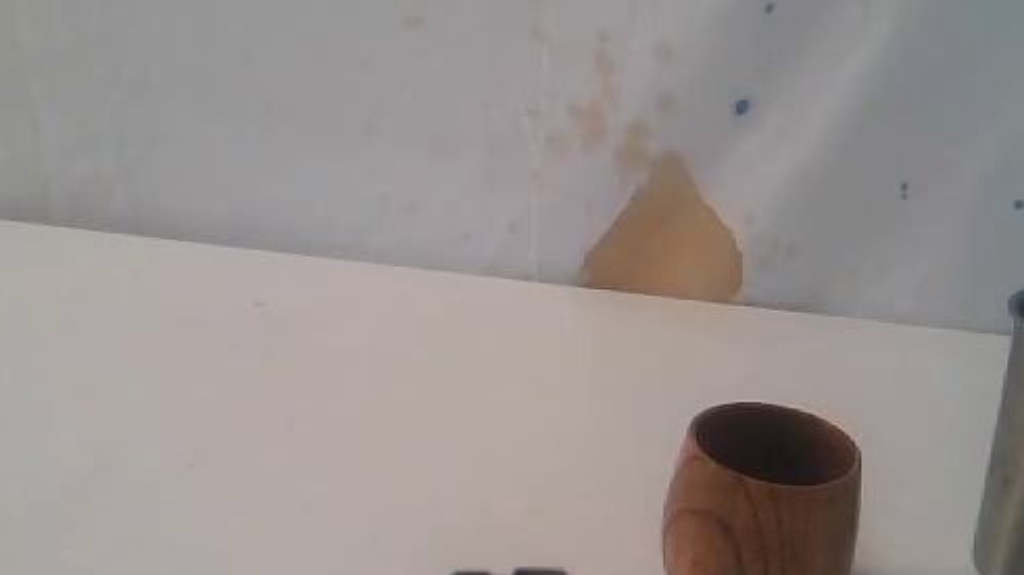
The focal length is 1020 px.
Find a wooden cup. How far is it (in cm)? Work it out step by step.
Position in the image: (766, 484)
Edge pixels: (665, 508), (853, 535)
Size in the image = sqrt((853 - 665)**2 + (535 - 508)**2) = 190 px
True size ~ 5.8 cm
Depth = focal length * true size / size in the image = 1020 * 5.8 / 190 = 31.1 cm
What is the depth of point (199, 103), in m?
0.62
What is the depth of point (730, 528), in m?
0.31
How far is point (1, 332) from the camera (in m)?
0.53
